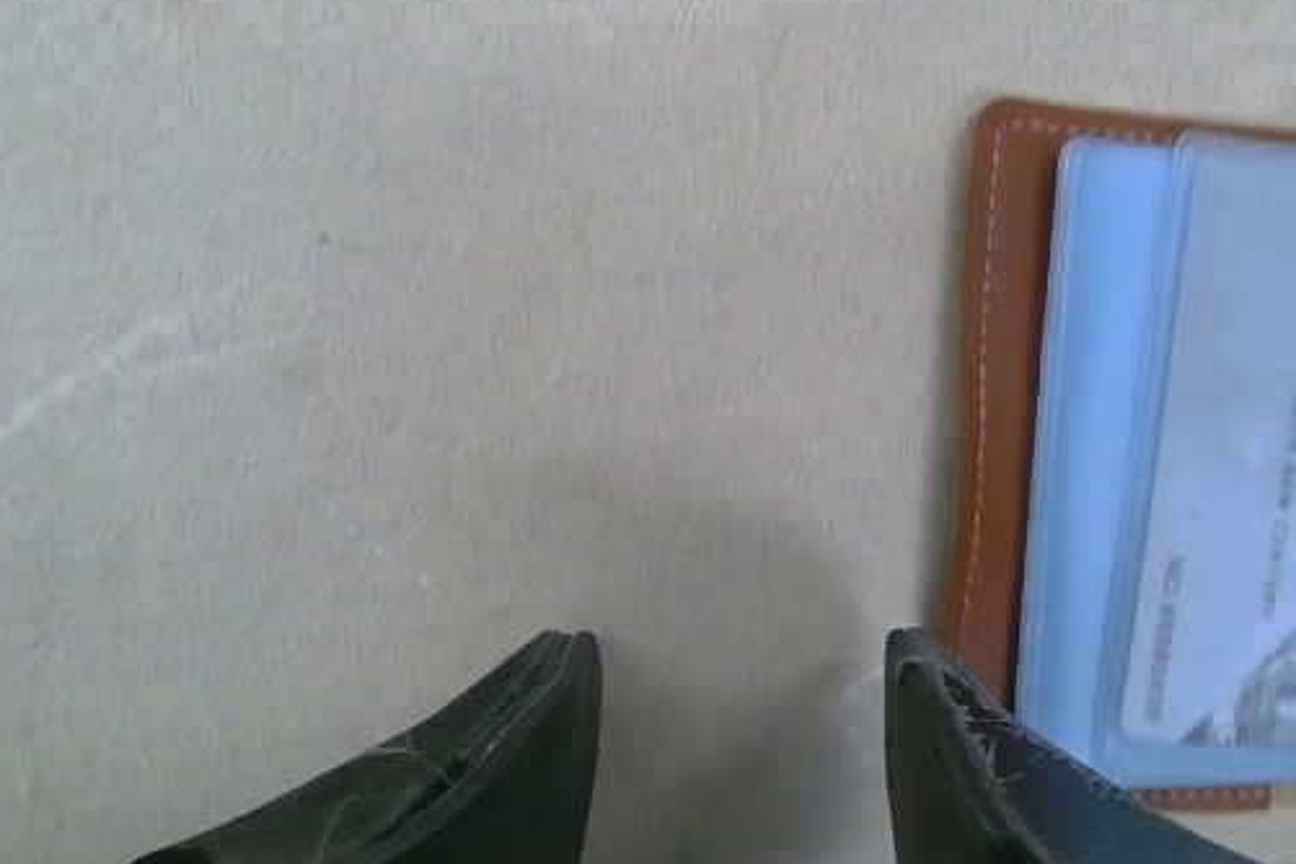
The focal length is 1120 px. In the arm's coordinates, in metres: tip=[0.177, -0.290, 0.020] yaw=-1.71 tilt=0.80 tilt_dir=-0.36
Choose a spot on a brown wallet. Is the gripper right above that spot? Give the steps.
Brown wallet: at (1025, 128)
Going straight down, the gripper lands at: (724, 641)
Error right in the picture: about 0.042 m
Error up in the picture: about 0.073 m
Picture right, in the arm's axes = (cos(yaw), sin(yaw)) = (cos(-1.71), sin(-1.71)) = (-0.139, -0.990)
Picture up, in the arm's axes = (-sin(yaw), cos(yaw)) = (0.990, -0.139)
Move = error right * picture right + error up * picture up = 0.042 * (-0.139, -0.990) + 0.073 * (0.990, -0.139) = (0.066, -0.052) m
Goal = tip + move = (0.177, -0.290) + (0.066, -0.052) = (0.243, -0.342) m
Distance to move = sqrt(0.066^2 + (-0.052)^2) = 0.084 m
Lined up (within 0.02 m)? 0.084 >= 0.02, so no
